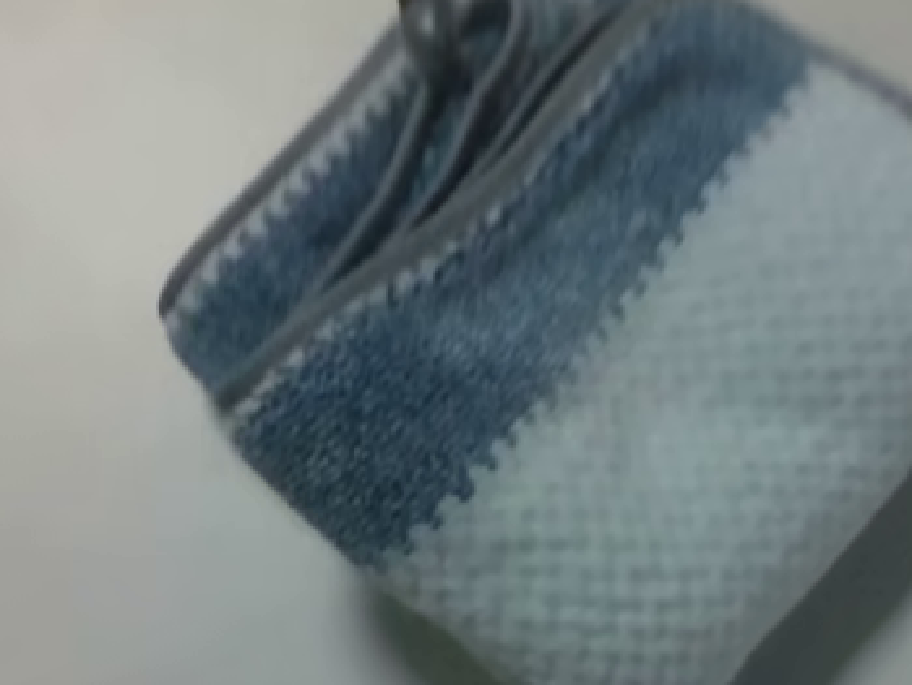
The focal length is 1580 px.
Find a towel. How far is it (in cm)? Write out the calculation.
Location: (613, 332)
Opposite edges: (376, 581), (805, 36)
Size in the image = sqrt((805 - 376)^2 + (581 - 36)^2) = 694 px
Actual size ≈ 17.6 cm
Depth = focal length * actual size / size in the image = 1580 * 17.6 / 694 = 40.1 cm
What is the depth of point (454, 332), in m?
0.36
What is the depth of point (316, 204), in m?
0.41
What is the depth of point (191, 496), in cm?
44.9
